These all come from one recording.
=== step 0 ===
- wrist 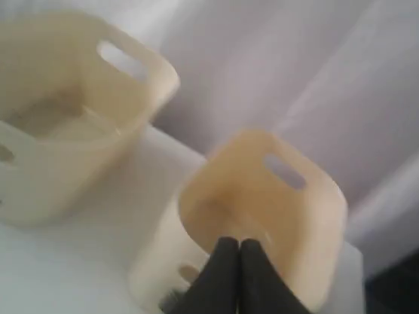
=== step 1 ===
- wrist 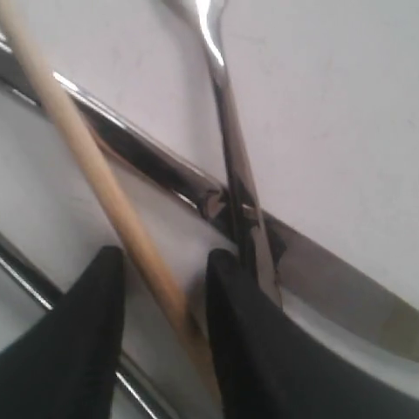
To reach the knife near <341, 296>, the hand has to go right.
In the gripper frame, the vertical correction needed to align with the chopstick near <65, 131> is 4.7 cm up.
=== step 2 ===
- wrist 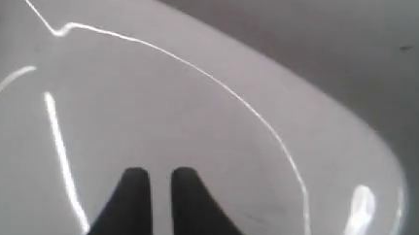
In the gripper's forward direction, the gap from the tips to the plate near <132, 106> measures 14.1 cm.
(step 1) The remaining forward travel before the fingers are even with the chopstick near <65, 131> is 1.1 cm.
